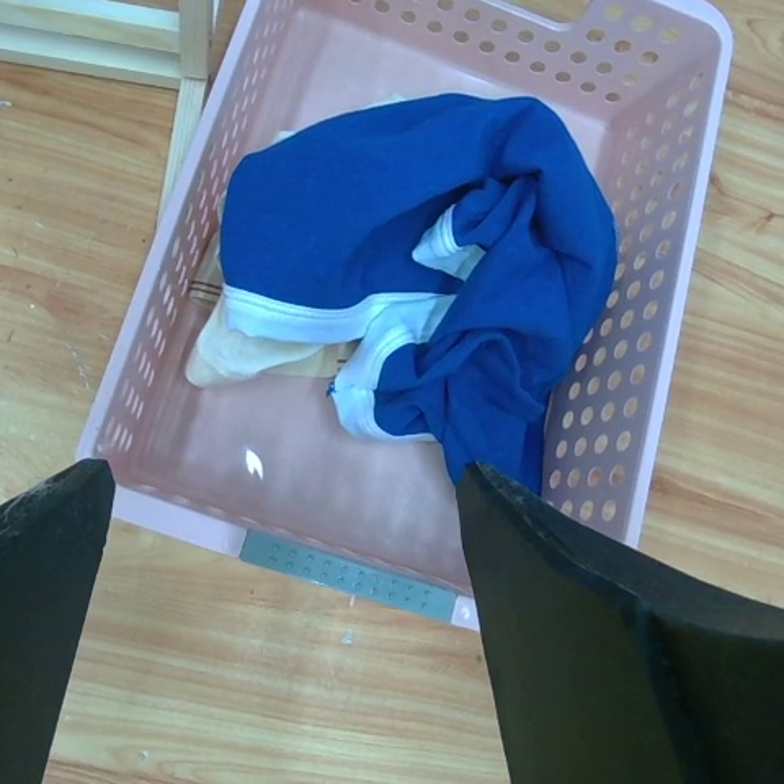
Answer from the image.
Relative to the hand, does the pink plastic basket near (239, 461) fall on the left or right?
Left.
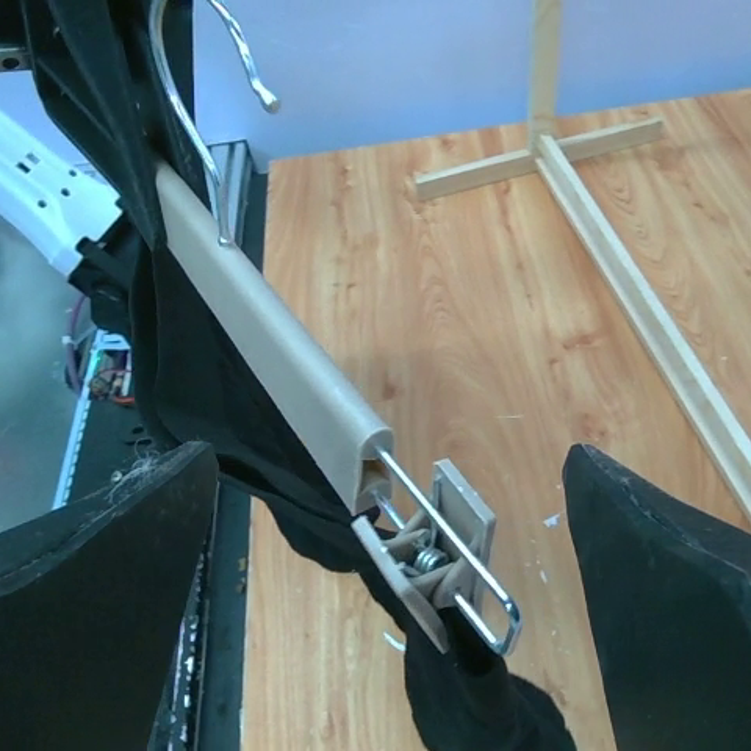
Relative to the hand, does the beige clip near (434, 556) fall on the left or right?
Right.
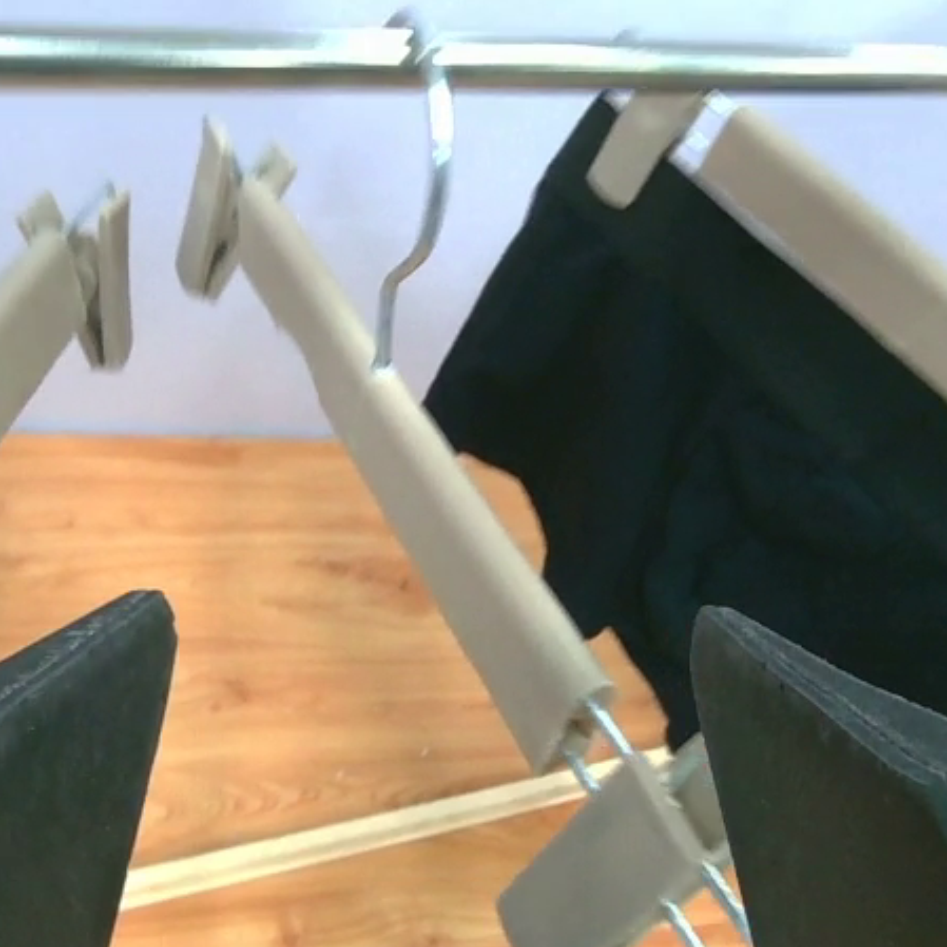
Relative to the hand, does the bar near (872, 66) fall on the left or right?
Right.
